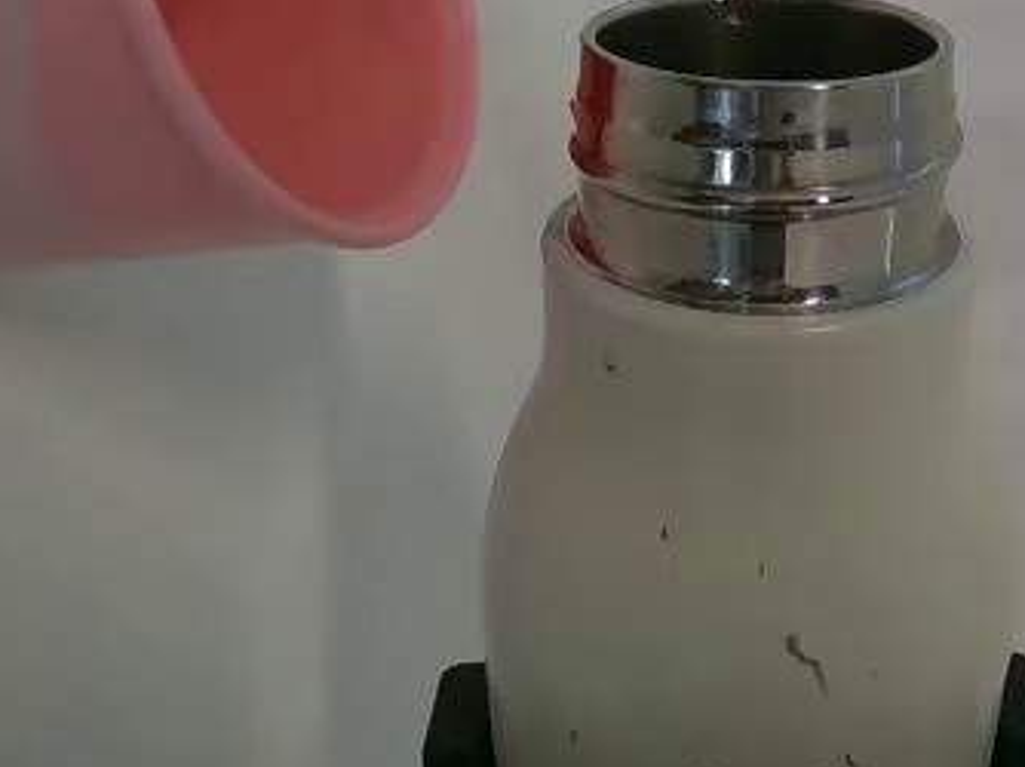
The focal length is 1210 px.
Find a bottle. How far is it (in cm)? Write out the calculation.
Position in the image: (747, 541)
Endpoints: (492, 495), (988, 469)
Size in pixels = √((988 - 492)² + (495 - 469)²) = 497 px
Physical size ≈ 5.6 cm
Depth = focal length · physical size / size in pixels = 1210 · 5.6 / 497 = 13.6 cm
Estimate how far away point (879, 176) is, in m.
0.117
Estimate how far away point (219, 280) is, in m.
0.238
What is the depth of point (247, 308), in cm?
24.3
